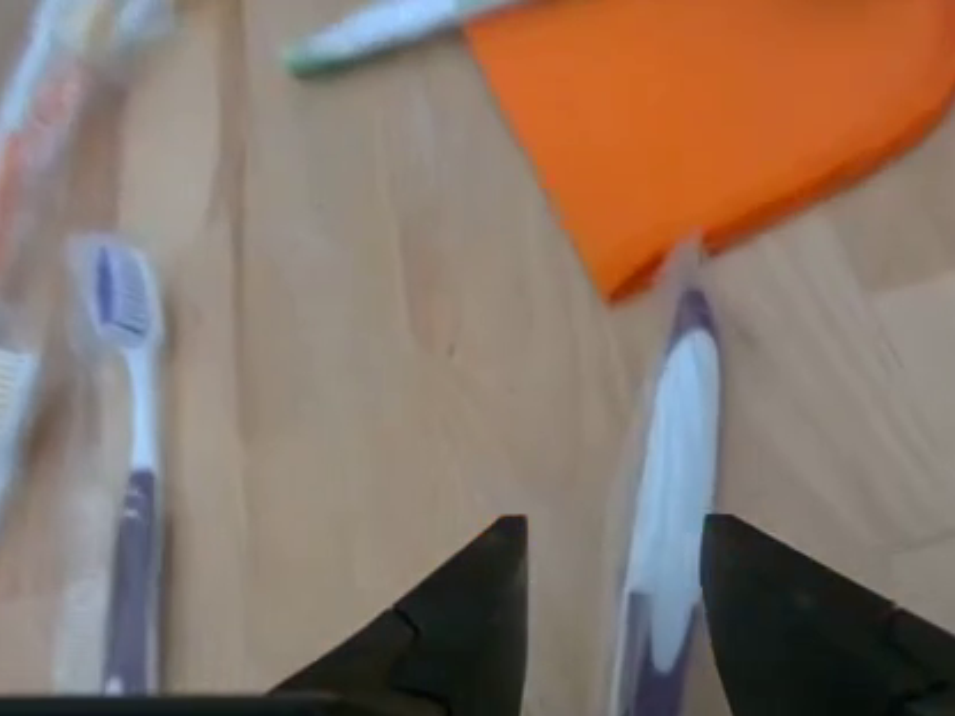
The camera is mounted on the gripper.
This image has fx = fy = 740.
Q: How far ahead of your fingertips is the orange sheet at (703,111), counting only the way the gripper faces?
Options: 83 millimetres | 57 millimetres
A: 83 millimetres
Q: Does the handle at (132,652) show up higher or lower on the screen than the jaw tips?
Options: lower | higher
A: lower
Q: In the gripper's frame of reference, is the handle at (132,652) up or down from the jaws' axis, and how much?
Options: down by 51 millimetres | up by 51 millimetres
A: down by 51 millimetres
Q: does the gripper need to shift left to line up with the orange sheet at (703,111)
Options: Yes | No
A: No
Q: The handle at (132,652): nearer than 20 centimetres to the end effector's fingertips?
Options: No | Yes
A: Yes
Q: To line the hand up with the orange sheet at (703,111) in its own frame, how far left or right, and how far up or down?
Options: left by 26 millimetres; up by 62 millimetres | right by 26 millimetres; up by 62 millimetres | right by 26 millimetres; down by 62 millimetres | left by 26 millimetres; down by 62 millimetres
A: right by 26 millimetres; up by 62 millimetres
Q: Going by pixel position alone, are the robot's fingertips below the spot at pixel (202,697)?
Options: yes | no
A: no
